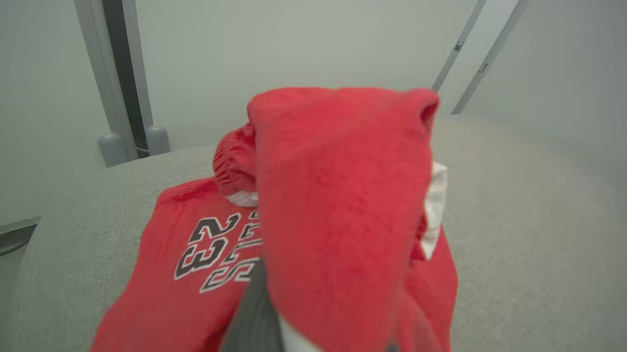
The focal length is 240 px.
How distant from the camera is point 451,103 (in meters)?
1.015

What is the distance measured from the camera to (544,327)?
0.181 meters

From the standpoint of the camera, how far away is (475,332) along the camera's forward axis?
0.169 metres

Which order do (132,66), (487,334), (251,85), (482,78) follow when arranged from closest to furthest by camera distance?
(487,334) → (132,66) → (251,85) → (482,78)

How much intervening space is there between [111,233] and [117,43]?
0.345 meters

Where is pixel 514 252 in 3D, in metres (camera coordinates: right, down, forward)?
(0.211, 0.081, 0.239)

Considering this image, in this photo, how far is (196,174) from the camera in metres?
0.253

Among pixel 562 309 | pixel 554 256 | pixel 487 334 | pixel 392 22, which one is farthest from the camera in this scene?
pixel 392 22

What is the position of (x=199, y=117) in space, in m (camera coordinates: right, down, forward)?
(-0.245, -0.125, 0.523)

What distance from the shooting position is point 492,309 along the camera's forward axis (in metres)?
0.186

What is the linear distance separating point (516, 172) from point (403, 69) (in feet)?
1.913

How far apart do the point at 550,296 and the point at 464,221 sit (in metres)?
0.097

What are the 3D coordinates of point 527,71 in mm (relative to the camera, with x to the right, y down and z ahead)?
(715, -339, 755)

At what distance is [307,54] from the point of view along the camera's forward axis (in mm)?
577

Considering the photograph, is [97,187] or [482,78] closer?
[97,187]

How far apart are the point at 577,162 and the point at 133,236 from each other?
829mm

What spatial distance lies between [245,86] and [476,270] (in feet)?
1.734

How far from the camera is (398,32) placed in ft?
2.301

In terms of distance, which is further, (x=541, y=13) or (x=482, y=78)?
(x=482, y=78)

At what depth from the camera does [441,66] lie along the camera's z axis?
963mm

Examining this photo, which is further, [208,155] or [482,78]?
[482,78]

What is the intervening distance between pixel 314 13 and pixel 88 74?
0.438 metres

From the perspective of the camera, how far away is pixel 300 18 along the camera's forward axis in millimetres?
509
